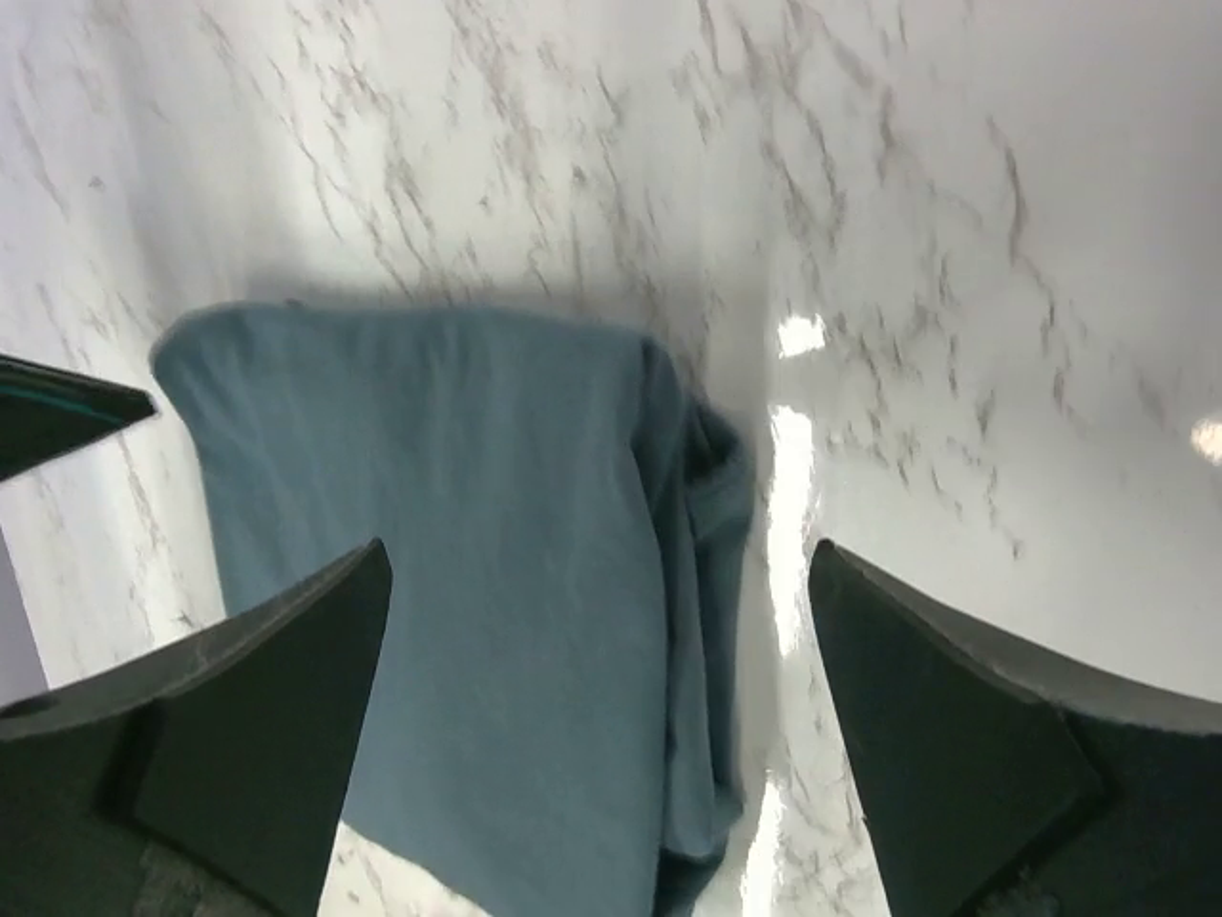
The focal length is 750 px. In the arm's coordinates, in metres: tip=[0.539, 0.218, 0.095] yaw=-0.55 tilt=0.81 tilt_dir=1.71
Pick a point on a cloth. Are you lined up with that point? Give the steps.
Cloth: at (554, 497)
Going straight down, the gripper lands at: (732, 482)
Offset right in the image ≈ -0.040 m
Offset up in the image ≈ -0.004 m
Image right, in the arm's axes = (cos(yaw), sin(yaw)) = (cos(-0.55), sin(-0.55)) = (0.853, -0.523)
Image up, in the arm's axes = (-sin(yaw), cos(yaw)) = (0.523, 0.853)
Move = offset right × image right + offset up × image up = -0.040 × (0.853, -0.523) + (-0.004) × (0.523, 0.853) = (-0.036, 0.018) m
New position = tip + move = (0.539, 0.218) + (-0.036, 0.018) = (0.503, 0.236) m
Distance to move = √((-0.036)² + 0.018²) = 0.040 m
Lined up (within 0.02 m)? 0.040 ≥ 0.02, so no
